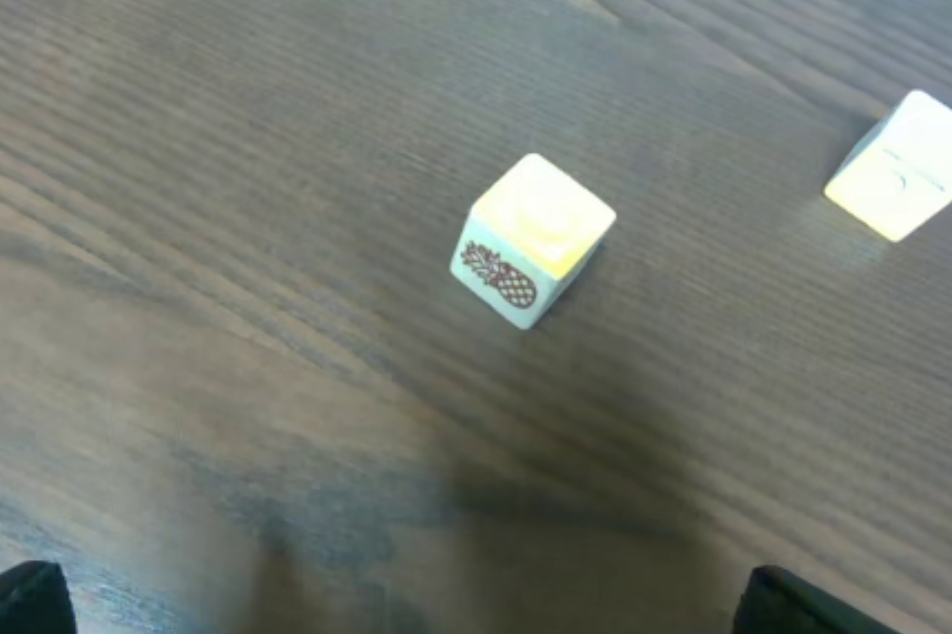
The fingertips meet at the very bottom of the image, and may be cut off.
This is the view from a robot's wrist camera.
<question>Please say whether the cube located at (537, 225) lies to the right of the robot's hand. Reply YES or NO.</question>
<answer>YES.</answer>
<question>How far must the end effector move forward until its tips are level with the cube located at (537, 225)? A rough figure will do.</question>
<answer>4 in.</answer>
